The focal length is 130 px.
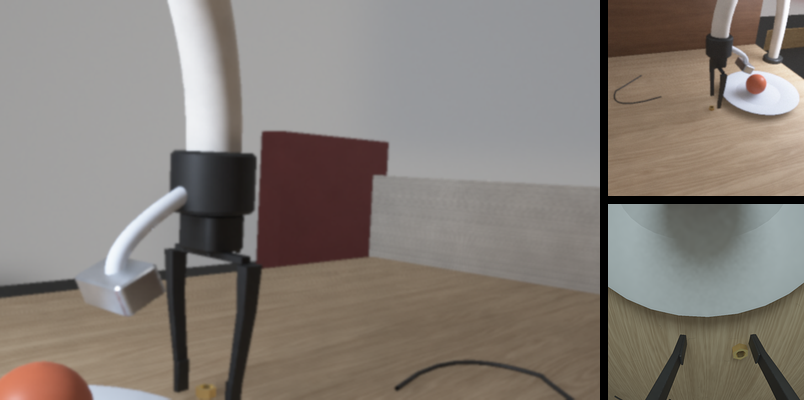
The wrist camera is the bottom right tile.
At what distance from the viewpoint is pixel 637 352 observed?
0.147 metres

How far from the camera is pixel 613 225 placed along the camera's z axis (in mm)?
79

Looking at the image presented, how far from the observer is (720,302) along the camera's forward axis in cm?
10.0

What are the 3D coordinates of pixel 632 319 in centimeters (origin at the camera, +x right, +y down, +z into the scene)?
(-7.7, 1.9, 12.6)

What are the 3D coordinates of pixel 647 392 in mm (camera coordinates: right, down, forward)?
(-110, 169, 196)

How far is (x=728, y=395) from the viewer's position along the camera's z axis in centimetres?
19.1

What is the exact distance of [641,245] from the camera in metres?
0.088

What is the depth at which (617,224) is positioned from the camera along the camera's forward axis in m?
0.080

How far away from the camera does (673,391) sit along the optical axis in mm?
186

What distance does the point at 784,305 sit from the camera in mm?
117

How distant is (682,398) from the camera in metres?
0.199

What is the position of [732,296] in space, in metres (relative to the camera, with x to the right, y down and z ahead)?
(0.019, -0.004, 0.099)
